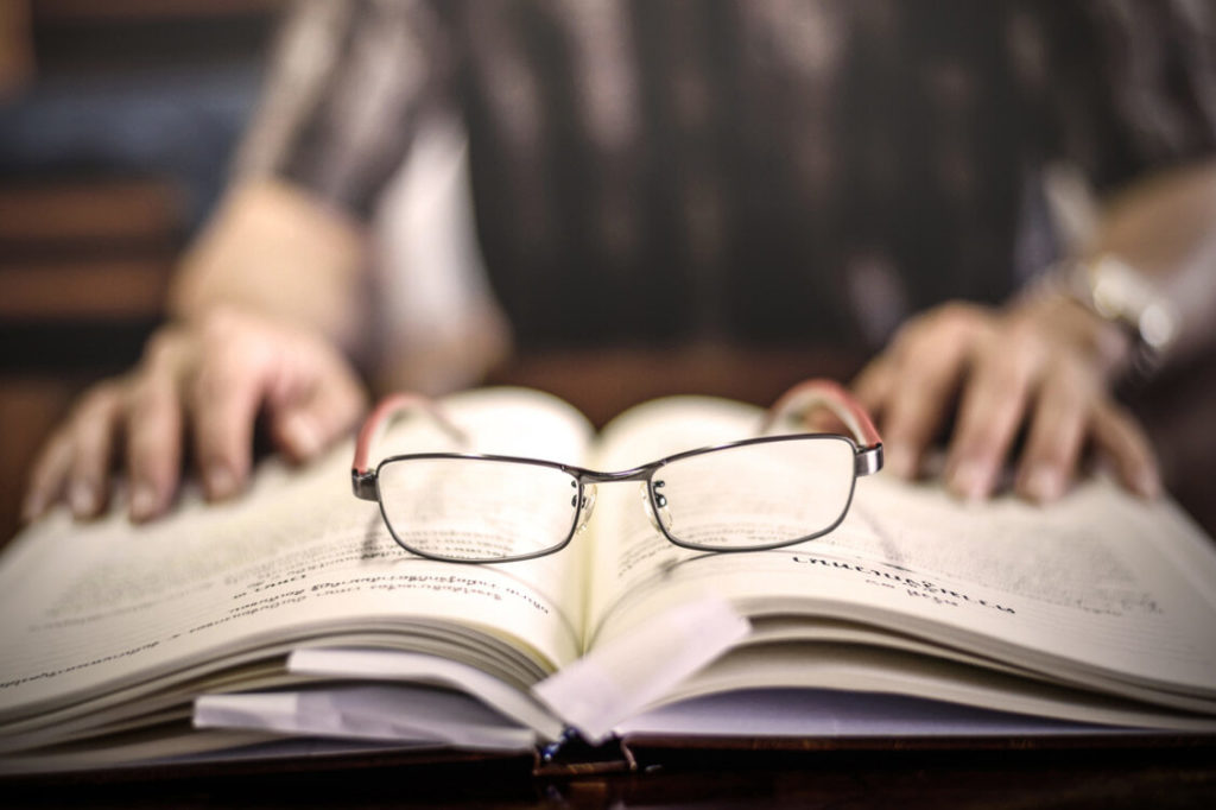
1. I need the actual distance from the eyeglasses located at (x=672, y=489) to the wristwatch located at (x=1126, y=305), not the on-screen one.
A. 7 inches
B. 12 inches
A
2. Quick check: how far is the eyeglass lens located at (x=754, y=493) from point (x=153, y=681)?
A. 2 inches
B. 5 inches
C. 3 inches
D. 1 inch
B
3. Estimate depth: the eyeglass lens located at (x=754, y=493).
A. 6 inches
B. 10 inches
B
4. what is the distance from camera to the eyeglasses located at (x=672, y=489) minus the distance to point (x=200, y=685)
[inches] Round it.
2 inches
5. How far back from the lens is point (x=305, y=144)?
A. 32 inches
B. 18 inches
B
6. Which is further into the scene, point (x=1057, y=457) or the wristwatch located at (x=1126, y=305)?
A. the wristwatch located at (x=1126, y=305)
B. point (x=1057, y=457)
A
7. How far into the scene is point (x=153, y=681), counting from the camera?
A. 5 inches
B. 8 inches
B
